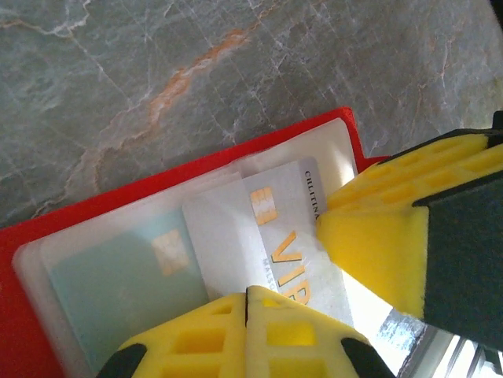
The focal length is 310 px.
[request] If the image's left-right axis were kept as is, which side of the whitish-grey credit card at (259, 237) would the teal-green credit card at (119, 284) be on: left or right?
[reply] Left.
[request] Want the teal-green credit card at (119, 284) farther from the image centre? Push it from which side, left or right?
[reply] Right.
